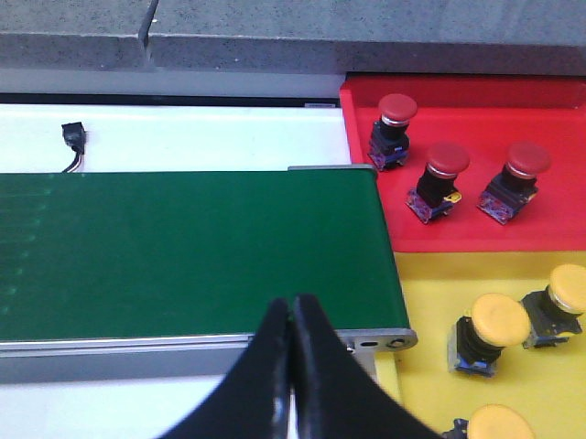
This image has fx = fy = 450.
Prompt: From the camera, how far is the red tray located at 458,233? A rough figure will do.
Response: 437 mm

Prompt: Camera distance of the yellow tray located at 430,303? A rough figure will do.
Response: 390 mm

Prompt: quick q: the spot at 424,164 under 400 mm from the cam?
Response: no

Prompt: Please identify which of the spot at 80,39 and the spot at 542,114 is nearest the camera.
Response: the spot at 80,39

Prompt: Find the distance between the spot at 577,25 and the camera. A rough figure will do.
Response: 515 mm

